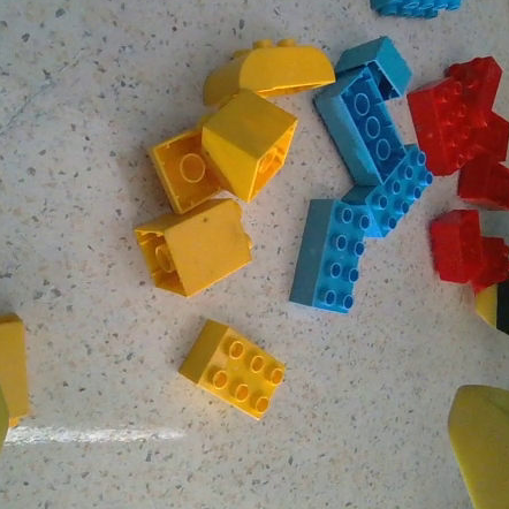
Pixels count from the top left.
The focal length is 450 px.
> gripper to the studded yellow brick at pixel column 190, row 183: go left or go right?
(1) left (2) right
(1)
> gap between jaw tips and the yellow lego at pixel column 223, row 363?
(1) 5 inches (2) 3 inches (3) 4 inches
(1)
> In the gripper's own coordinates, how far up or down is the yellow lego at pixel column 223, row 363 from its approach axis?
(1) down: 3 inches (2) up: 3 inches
(1)
